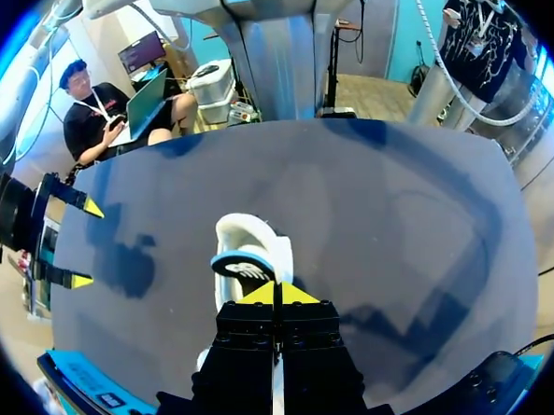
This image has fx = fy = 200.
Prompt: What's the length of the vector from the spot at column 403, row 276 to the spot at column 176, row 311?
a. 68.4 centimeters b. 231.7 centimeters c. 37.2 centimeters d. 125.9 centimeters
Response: c.

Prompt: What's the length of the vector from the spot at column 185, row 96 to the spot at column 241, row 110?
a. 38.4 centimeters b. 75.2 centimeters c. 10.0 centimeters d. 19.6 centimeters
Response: a.

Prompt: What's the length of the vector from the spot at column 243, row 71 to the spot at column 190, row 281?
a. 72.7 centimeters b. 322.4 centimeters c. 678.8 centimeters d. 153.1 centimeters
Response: a.

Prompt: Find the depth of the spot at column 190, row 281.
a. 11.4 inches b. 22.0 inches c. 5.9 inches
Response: a.

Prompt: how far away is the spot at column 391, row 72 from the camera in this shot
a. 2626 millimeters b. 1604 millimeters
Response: b.

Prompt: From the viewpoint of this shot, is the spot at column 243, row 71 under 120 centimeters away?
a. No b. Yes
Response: b.

